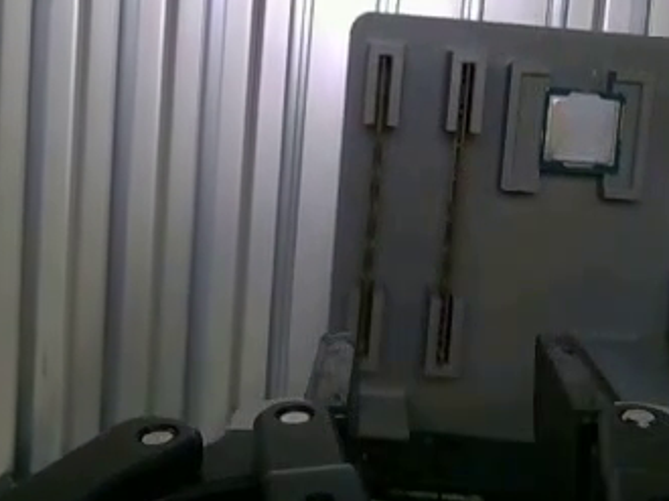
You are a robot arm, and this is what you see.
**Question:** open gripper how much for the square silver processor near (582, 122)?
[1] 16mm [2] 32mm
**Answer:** [2]

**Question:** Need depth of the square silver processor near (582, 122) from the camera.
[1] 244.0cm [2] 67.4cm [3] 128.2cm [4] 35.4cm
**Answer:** [4]

